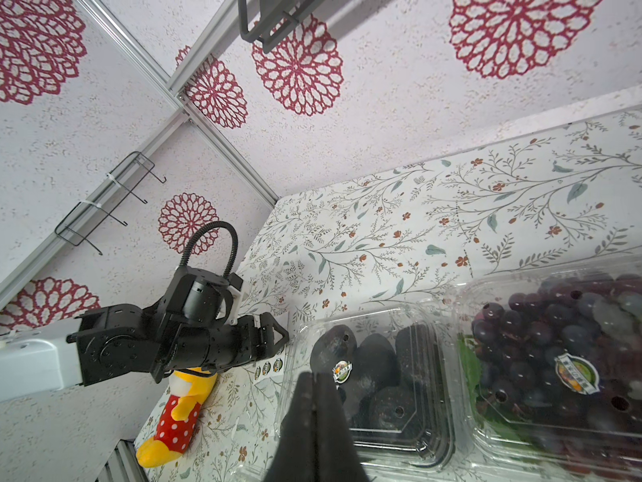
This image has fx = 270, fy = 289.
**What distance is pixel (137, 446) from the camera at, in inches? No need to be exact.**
24

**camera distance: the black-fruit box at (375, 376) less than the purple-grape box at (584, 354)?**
No.

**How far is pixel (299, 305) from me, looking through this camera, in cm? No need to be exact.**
54

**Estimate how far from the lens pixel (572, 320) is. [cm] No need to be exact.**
22

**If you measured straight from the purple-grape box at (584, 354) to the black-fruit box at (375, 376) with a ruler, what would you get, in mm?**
173

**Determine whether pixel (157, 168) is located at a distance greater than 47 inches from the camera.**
No.

